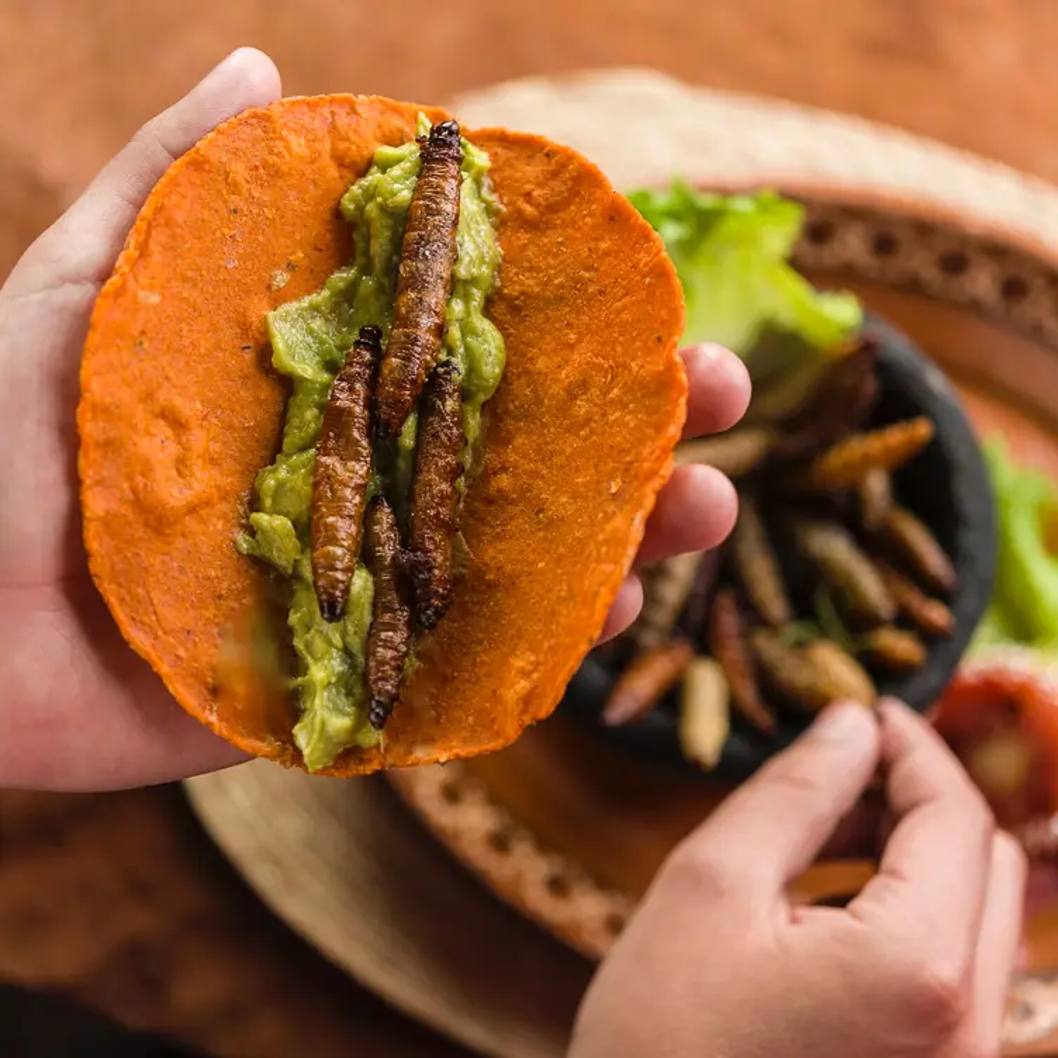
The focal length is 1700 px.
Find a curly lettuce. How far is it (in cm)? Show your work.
Location: (746, 270)
Edges: (633, 192), (836, 349)
Span in the image = √((836 - 633)² + (349 - 192)²) = 257 px
Physical span ≈ 6.8 cm
Distance = focal length × physical span / span in the image = 1700 × 6.8 / 257 = 45.0 cm
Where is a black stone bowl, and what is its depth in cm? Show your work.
Location: (923, 494)
Edges: (666, 768), (974, 439)
Span in the image = √((974 - 666)² + (768 - 439)²) = 451 px
Physical span ≈ 11.6 cm
Distance = focal length × physical span / span in the image = 1700 × 11.6 / 451 = 43.7 cm
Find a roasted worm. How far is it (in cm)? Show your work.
Location: (421, 279)
Edges: (393, 436), (452, 121)
Span in the image = √((452 - 393)² + (436 - 121)²) = 320 px
Physical span ≈ 6.0 cm
Distance = focal length × physical span / span in the image = 1700 × 6.0 / 320 = 31.9 cm
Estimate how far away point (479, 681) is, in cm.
31.5
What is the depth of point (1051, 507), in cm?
50.1
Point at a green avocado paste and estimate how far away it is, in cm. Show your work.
Location: (394, 464)
Edges: (310, 768), (428, 127)
Span in the image = √((428 - 310)² + (768 - 127)²) = 652 px
Physical span ≈ 12.4 cm
Distance = focal length × physical span / span in the image = 1700 × 12.4 / 652 = 32.3 cm
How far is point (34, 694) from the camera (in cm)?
33.5
